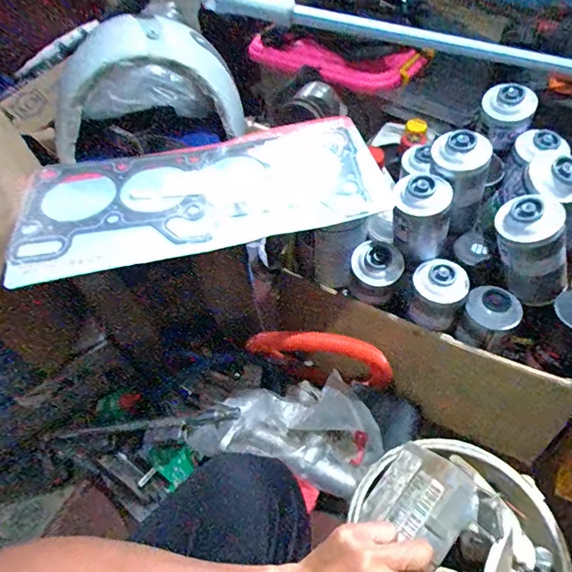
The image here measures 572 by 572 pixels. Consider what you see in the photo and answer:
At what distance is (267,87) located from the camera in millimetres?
882

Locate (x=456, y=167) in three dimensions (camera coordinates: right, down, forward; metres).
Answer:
(0.188, -0.131, 0.464)

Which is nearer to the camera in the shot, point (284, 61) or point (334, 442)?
point (334, 442)

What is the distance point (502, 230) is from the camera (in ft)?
1.44

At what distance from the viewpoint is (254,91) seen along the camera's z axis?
0.87 m

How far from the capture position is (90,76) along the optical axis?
0.46 m

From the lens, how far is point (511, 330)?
498 millimetres

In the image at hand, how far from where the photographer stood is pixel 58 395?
0.55 metres

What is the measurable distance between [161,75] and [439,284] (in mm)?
389

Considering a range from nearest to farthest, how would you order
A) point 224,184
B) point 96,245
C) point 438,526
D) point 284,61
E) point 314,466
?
point 438,526
point 96,245
point 224,184
point 314,466
point 284,61

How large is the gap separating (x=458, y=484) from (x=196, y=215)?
331 millimetres

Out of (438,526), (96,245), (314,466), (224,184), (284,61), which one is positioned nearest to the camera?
(438,526)

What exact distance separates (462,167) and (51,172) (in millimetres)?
462

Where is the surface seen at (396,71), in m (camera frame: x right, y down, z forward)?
(0.203, -0.392, 0.770)

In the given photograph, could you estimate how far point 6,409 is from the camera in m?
0.55

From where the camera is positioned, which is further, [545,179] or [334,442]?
[334,442]

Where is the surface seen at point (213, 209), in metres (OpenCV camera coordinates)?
(-0.074, -0.078, 0.438)

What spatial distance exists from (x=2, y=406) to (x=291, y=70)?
772mm

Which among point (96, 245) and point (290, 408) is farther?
point (290, 408)

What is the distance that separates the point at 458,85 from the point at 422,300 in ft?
1.27

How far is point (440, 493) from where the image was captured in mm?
324

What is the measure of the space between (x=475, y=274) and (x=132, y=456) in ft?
1.65

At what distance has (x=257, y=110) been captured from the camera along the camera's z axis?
896 mm
